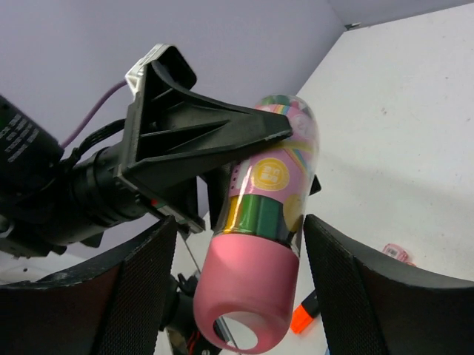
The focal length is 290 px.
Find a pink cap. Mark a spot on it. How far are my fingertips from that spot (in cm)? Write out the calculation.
Where the fingertips would meet: pixel (240, 217), depth ≈ 14.9 cm
Pink cap: pixel (247, 280), depth ≈ 10.9 cm
Forward = object depth - fingertip depth = 10.9 - 14.9 = -4.0 cm
Right of the fingertips ≈ 0.3 cm
Down from the fingertips ≈ 1.9 cm
Total distance = √(forward² + right² + down²) = √((-4.0)² + 0.3² + 1.9²) = 4.4 cm
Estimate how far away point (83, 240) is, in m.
0.251
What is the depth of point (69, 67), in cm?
59.3
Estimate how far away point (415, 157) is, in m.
0.411
